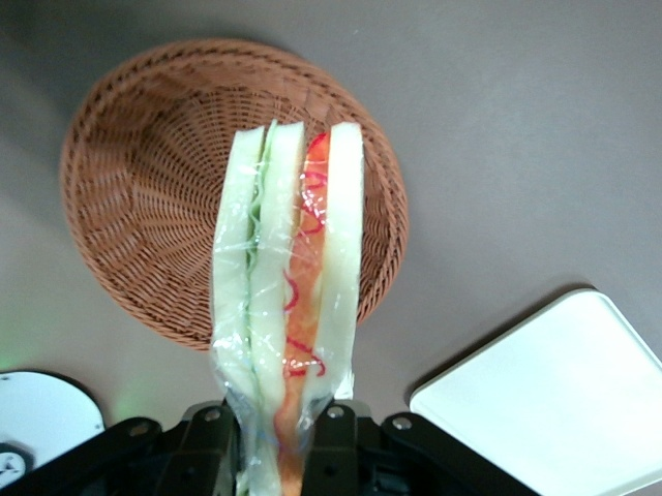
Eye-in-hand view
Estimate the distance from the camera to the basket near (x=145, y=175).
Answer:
36.4 cm.
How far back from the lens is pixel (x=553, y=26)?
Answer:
31.1 cm.
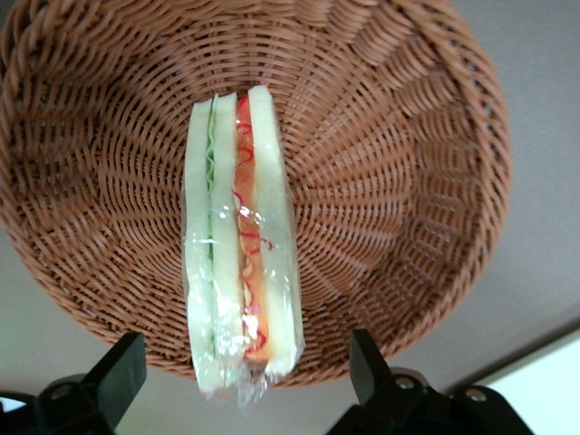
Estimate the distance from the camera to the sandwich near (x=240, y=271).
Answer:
16.4 cm.
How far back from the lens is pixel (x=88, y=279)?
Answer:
24.3 cm.
